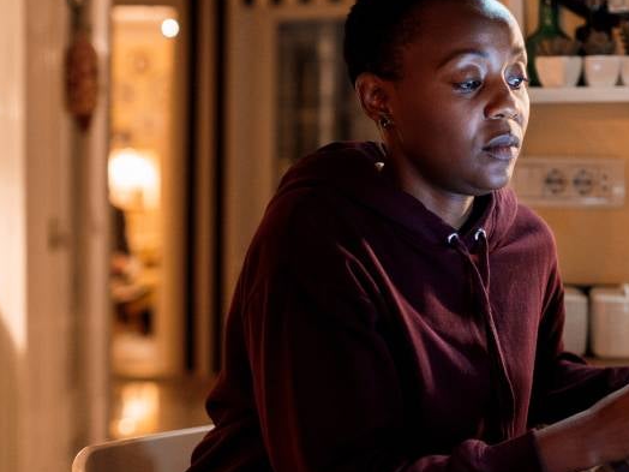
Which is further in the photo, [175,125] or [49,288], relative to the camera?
[175,125]

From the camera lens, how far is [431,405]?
1.54 metres

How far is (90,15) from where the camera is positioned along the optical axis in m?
4.51

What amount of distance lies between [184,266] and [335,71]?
1.27 meters

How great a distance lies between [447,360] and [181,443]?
389 millimetres

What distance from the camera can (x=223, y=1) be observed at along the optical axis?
7108mm

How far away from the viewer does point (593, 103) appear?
2.59 m

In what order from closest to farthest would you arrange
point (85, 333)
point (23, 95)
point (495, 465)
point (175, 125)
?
point (495, 465), point (23, 95), point (85, 333), point (175, 125)

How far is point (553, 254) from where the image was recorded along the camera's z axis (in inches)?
73.6

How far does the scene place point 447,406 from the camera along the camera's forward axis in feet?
5.11

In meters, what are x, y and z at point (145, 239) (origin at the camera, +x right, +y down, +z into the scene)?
(-0.99, 0.02, 8.31)

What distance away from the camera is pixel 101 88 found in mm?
4649

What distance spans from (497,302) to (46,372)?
8.21ft

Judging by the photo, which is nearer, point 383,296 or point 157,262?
point 383,296

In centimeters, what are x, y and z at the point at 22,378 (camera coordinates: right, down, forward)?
(-78, 38, 378)

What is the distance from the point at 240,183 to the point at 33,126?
3508 millimetres

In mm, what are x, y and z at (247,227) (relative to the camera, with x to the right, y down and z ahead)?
(-350, -44, 7402)

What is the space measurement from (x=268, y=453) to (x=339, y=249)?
23 cm

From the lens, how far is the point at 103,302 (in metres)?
4.71

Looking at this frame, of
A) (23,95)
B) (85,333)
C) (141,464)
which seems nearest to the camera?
(141,464)

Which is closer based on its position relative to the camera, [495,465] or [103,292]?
[495,465]

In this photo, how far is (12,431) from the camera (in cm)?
378

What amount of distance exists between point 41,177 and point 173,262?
3.37 m
